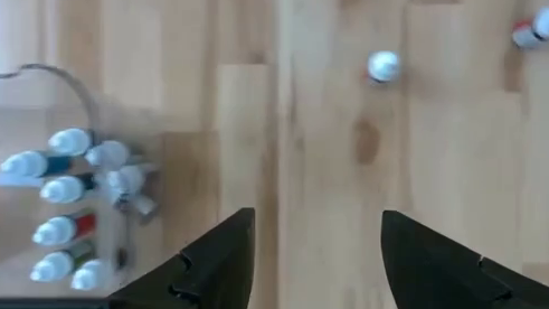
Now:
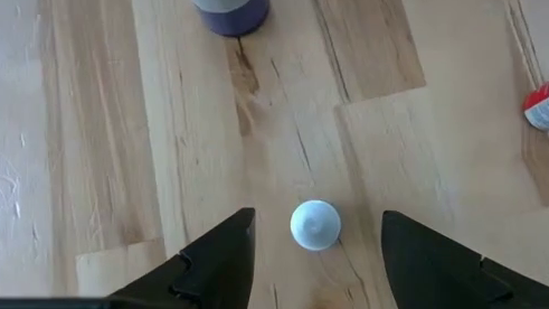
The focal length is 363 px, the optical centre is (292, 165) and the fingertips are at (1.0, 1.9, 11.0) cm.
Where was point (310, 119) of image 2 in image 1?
[385, 6]
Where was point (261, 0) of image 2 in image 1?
out of view
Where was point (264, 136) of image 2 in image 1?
[355, 14]
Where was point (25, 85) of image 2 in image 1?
out of view
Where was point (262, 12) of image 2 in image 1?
out of view
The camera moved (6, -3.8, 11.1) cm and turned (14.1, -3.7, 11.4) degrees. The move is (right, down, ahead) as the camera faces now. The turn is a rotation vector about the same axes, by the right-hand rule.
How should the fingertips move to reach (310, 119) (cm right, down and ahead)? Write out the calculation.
Same point in image 1: (385, 6)
Lens distortion: small
With the camera's turn undone = (385, 6) rotated by (-14.1, 3.7, -11.4) degrees = (379, 86)
Disparity in x = 379 - 310 = 69 px
Pixels from centre = 379 - 292 = 87 px
Depth = (focal length * move right - pixels from centre * move ahead) / disparity = (363 * 6 - 87 * 11.1) / 69 = (2178 - 965.7) / 69 = 1212.3 / 69 = 17.6 cm
Right of the camera = (x - centre x) * depth / focal length = (310 - 292) * 17.6 / 363 = 0.9 cm
Down from the camera = (y - centre y) * depth / focal length = (119 - 165) * 17.6 / 363 = -2.2 cm
Offset = (right, down, depth) - fingertips = (0.9, -2.2, 17.6) - (1.0, 1.9, 11.0) = (-0.1, -4.1, 6.6) cm
Between the fingers? no
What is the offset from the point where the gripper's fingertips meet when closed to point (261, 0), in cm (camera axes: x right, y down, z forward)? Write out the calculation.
Same point in image 1: out of view, so can't triangulate
Depth by eye: about 16.4 cm
Right of the camera = (x - centre x) * depth / focal length = (261 - 292) * 16.4 / 363 = -1.4 cm
Down from the camera = (y - centre y) * depth / focal length = (0 - 165) * 16.4 / 363 = -7.5 cm
Offset = (right, down, depth) - fingertips = (-1.4, -7.5, 16.4) - (1.0, 1.9, 11.0) = (-2.4, -9.4, 5.4) cm
Between the fingers? no
